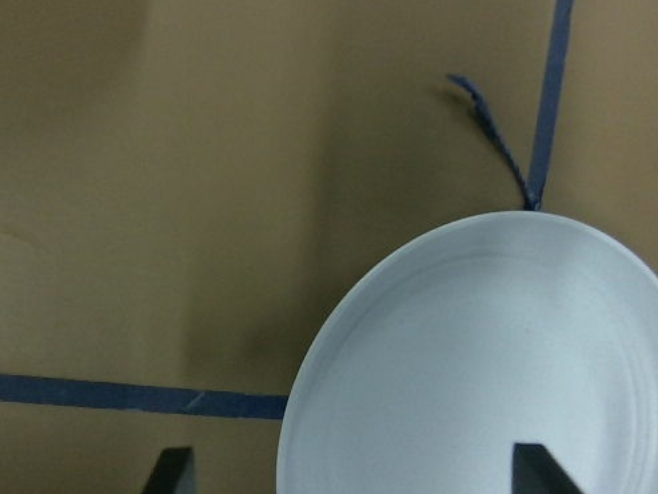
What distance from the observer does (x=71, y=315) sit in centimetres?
22.4

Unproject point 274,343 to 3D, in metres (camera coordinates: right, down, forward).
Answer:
(-0.022, 0.039, 0.249)

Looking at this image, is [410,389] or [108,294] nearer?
[108,294]

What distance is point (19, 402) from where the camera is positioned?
21.9 cm

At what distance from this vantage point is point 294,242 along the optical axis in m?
0.251

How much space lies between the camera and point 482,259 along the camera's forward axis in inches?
10.46

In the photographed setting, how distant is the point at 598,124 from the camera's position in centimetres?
29.6

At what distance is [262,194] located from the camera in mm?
246

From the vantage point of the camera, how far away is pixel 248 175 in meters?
0.244

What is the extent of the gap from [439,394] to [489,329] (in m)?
0.036

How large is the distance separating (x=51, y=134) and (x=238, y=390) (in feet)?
0.394

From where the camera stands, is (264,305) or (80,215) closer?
(80,215)

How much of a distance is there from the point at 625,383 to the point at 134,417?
22.4 centimetres

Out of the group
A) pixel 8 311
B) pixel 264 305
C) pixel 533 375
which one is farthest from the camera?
pixel 533 375

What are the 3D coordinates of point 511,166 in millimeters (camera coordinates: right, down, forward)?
(82, -36, 282)

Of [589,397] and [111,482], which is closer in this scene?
[111,482]

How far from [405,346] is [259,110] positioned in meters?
0.115

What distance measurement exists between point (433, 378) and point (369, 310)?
47 mm

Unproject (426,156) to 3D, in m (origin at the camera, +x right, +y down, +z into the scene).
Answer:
(0.042, -0.039, 0.268)

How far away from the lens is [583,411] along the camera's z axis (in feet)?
0.970

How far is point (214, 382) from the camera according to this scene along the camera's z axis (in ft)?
0.793

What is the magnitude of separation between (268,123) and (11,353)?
129 millimetres

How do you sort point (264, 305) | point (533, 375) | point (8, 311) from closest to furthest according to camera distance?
point (8, 311), point (264, 305), point (533, 375)
